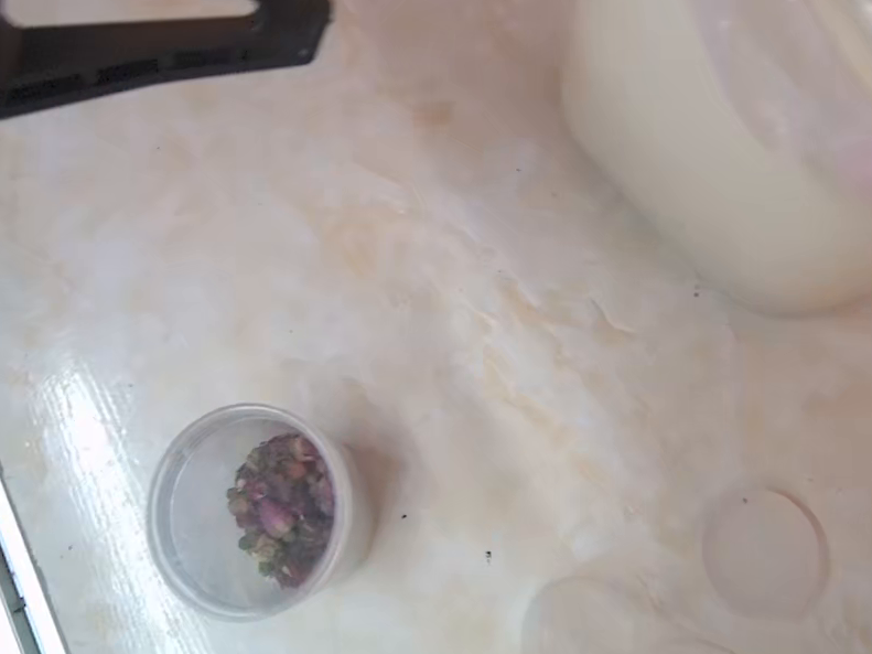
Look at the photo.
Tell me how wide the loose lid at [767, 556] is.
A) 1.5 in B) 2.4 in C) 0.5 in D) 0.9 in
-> B) 2.4 in
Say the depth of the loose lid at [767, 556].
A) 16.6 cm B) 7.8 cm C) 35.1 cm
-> C) 35.1 cm
